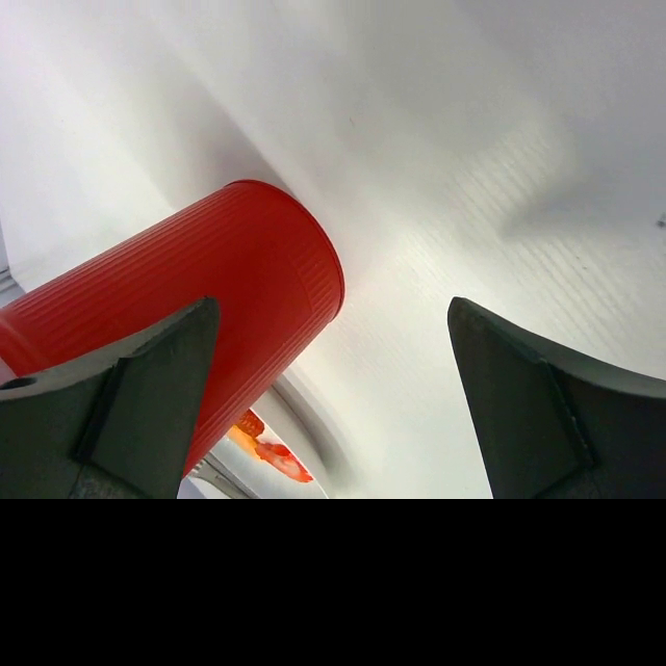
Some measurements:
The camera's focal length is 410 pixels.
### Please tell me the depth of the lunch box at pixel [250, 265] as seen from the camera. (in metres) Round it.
0.18 m

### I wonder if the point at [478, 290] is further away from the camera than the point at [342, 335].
no

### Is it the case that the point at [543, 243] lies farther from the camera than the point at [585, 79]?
yes

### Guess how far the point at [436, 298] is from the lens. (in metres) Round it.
0.20 m

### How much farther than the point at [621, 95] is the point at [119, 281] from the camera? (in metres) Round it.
0.04 m

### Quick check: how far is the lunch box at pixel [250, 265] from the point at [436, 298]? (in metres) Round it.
0.09 m

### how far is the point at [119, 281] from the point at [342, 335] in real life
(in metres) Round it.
0.14 m

